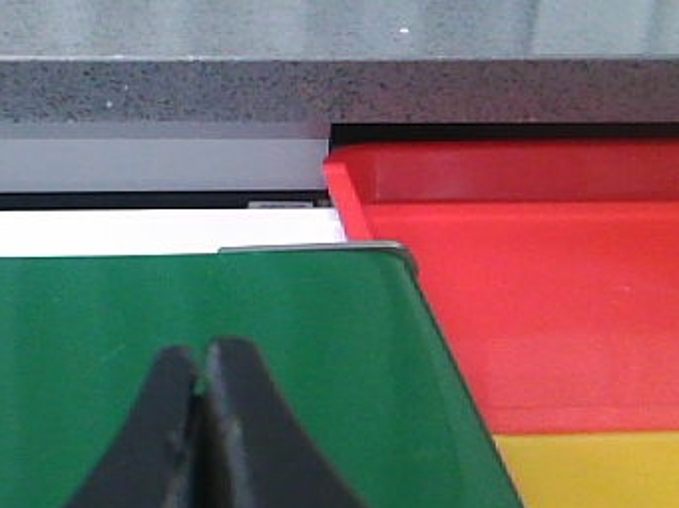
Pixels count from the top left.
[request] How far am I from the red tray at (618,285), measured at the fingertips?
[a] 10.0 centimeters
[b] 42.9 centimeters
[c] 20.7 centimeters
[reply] b
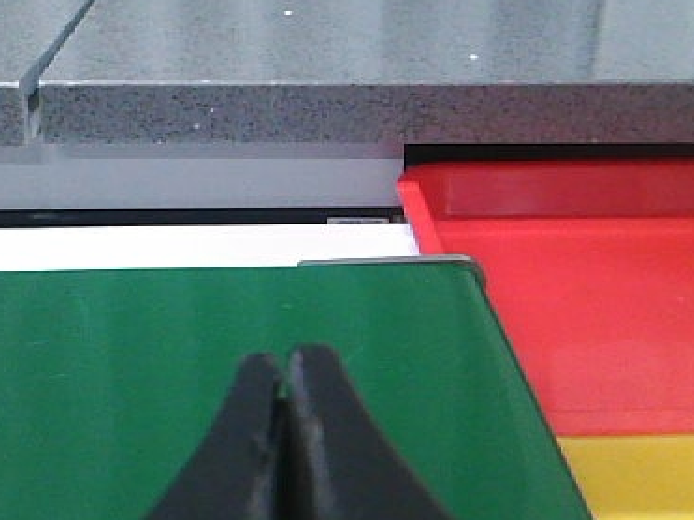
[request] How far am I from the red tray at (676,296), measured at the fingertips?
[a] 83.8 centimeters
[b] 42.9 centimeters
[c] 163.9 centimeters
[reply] b
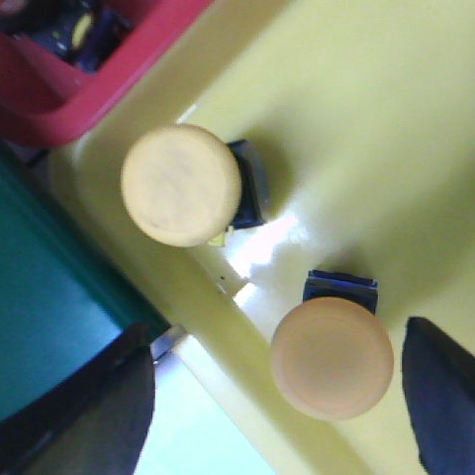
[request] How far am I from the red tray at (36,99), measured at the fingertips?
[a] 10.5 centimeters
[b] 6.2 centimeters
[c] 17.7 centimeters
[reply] c
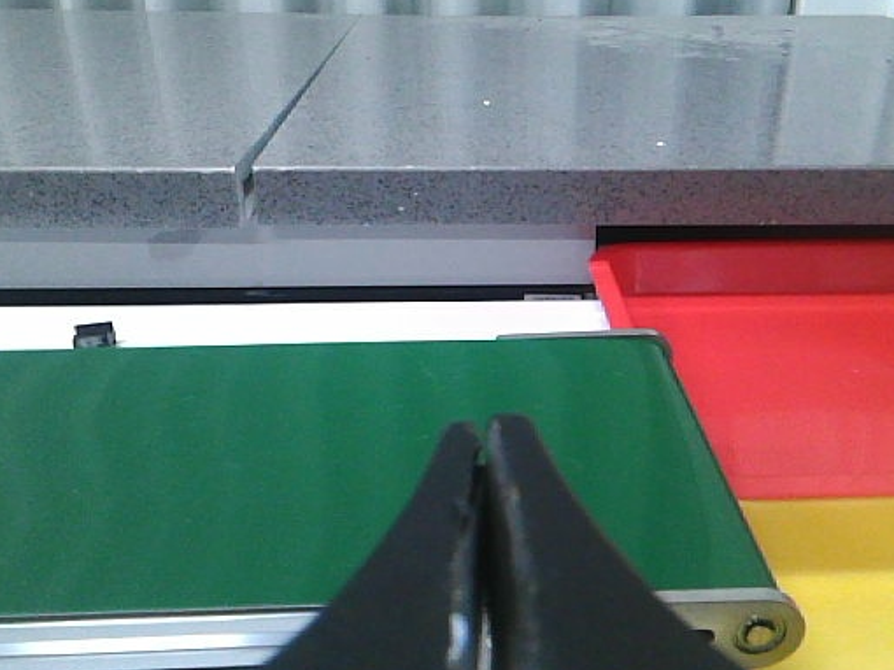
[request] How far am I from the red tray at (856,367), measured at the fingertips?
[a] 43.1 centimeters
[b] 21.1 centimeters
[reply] a
